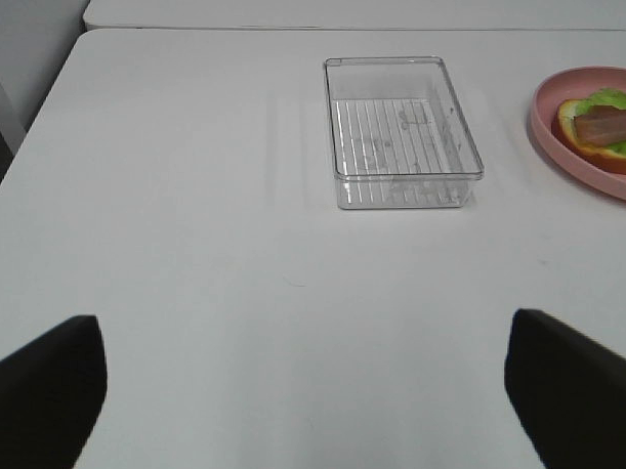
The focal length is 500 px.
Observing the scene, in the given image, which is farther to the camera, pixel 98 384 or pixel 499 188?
pixel 499 188

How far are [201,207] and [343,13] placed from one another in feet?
1.325

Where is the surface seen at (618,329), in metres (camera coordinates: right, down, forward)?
(0.238, 0.074, 0.405)

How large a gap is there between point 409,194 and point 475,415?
19.7 cm

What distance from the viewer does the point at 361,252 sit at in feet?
1.464

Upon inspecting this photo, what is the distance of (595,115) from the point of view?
20.42 inches

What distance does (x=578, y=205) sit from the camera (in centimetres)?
49.1

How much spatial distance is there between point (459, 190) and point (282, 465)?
278 millimetres

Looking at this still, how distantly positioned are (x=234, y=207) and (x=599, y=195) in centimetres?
35.5

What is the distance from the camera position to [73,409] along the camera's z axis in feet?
0.347

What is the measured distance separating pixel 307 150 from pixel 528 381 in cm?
43.7

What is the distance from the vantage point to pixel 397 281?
1.406 ft

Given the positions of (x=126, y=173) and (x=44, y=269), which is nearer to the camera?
(x=44, y=269)

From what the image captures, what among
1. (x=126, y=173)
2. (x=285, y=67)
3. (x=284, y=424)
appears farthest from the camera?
(x=285, y=67)

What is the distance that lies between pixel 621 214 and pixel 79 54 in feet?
2.089

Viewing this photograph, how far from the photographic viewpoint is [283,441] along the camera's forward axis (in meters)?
0.342

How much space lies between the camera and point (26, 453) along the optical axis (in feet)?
0.294

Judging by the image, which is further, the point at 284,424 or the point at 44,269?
the point at 44,269

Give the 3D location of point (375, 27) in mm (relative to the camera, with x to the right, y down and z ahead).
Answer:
(86, -286, 691)

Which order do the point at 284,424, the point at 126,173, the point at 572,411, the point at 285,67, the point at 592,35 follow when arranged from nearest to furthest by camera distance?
the point at 572,411
the point at 284,424
the point at 126,173
the point at 285,67
the point at 592,35

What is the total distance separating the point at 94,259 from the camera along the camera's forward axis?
43.1cm

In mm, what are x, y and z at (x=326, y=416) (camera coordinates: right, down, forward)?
(9, 124, 354)

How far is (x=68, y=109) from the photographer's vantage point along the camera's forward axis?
561 mm
